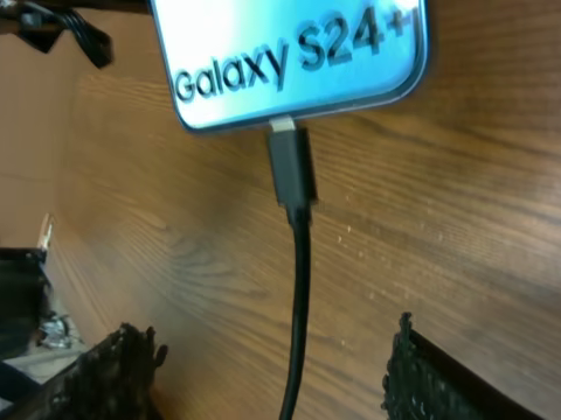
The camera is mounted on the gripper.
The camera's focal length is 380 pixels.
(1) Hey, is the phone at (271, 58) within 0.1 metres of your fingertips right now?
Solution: yes
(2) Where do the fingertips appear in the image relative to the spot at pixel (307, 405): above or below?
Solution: above
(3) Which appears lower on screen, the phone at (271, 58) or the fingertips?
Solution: the fingertips
